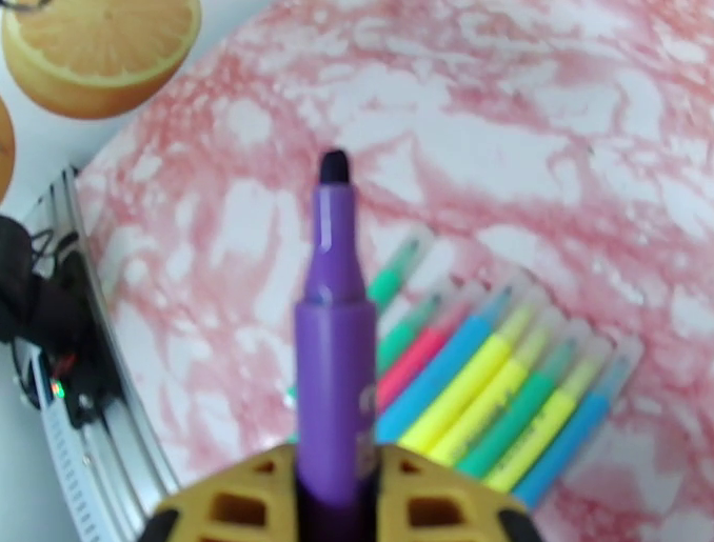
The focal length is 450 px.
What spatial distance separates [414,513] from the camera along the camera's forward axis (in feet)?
0.240

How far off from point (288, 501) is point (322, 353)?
0.027m

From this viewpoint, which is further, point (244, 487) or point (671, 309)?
point (671, 309)

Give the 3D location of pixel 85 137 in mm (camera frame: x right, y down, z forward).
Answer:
(-400, -194, 534)

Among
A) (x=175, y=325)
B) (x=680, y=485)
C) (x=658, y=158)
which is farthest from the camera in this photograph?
(x=175, y=325)

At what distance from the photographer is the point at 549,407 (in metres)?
0.193

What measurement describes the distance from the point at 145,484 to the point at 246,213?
224 millimetres

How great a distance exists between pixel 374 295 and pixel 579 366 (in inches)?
4.89

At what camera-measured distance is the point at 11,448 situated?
0.321 metres

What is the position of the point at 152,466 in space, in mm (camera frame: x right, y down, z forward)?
(-144, 140, 263)

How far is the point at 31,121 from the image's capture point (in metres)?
0.465

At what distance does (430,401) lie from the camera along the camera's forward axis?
0.710 feet

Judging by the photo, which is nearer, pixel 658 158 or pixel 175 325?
pixel 658 158

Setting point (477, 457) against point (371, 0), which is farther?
point (371, 0)

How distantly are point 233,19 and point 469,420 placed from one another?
626mm

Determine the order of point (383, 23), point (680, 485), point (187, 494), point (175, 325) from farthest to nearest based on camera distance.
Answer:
point (383, 23) → point (175, 325) → point (680, 485) → point (187, 494)

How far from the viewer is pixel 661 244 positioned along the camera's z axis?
21.4cm

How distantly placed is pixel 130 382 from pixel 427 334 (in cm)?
23.3

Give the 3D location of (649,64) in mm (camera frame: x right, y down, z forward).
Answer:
(244, -166, 268)

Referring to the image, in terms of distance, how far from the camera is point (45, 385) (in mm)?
340

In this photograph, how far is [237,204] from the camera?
0.345 meters

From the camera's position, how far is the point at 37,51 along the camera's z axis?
419 millimetres

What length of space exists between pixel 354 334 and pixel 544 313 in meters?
0.176
